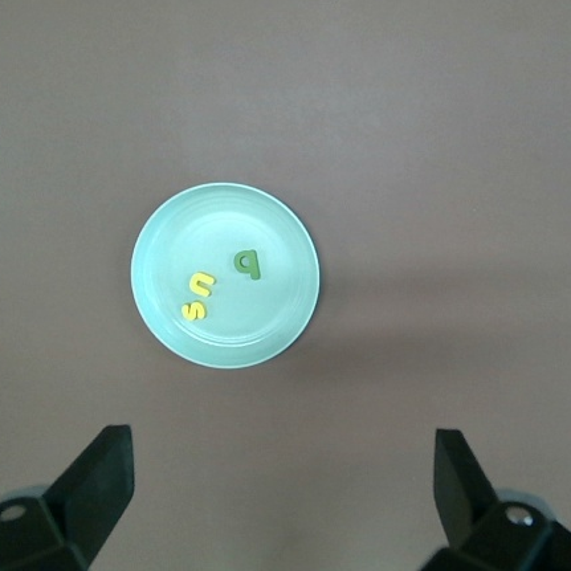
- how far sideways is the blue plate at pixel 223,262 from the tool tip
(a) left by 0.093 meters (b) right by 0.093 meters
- a
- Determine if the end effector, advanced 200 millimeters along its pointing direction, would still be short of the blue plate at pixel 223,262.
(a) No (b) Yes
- b
